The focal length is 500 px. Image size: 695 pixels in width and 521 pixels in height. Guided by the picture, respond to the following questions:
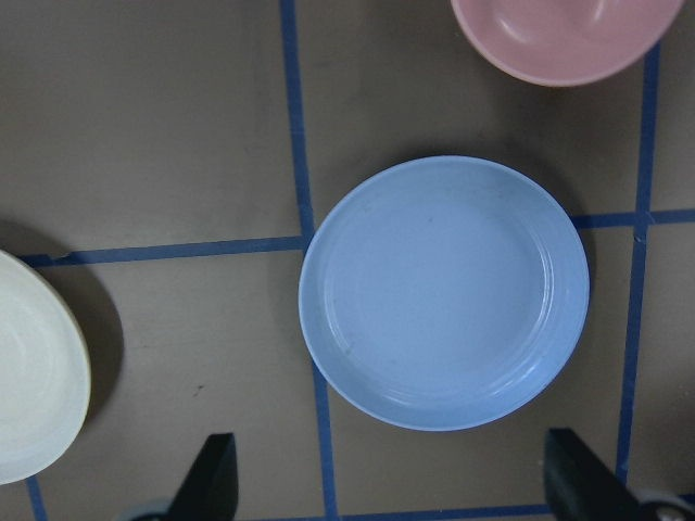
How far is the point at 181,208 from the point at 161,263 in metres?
0.044

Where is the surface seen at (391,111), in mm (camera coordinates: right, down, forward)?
(26, -100, 344)

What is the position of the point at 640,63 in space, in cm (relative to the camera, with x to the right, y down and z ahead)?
(19.2, -13.0, 33.4)

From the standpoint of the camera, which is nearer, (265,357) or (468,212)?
(468,212)

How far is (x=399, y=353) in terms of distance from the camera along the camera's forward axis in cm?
38.4

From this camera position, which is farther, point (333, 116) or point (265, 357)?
point (265, 357)

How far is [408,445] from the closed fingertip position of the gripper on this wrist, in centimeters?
26.6

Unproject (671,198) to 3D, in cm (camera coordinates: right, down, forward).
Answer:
(22.6, -4.2, 35.6)

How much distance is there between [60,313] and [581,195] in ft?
1.248

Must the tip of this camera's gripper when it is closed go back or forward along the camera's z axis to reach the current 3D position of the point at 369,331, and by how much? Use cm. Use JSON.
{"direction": "forward", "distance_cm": 22.0}

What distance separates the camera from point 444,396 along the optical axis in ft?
1.270

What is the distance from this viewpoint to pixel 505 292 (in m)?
0.372

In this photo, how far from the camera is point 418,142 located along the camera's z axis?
13.73 inches

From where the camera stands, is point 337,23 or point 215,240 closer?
point 337,23

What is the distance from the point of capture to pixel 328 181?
0.356 meters

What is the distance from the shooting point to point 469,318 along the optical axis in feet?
1.237

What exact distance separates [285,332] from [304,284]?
0.052 metres

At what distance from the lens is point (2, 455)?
39.6 cm

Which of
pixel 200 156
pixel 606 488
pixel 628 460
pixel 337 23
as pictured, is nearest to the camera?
pixel 606 488

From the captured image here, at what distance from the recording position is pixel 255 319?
38.1 centimetres

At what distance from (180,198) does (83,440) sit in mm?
219

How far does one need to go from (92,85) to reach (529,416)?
0.405m

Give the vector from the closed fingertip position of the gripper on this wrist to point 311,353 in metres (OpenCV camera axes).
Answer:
(-0.042, 0.009, 0.200)

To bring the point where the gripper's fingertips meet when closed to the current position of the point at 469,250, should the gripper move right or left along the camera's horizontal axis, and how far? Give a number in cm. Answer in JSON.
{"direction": "right", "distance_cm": 7.3}

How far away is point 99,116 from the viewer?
13.60 inches

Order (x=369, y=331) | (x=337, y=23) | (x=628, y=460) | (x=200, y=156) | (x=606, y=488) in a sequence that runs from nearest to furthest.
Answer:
(x=606, y=488), (x=337, y=23), (x=200, y=156), (x=369, y=331), (x=628, y=460)

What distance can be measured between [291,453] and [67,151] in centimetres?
28.4
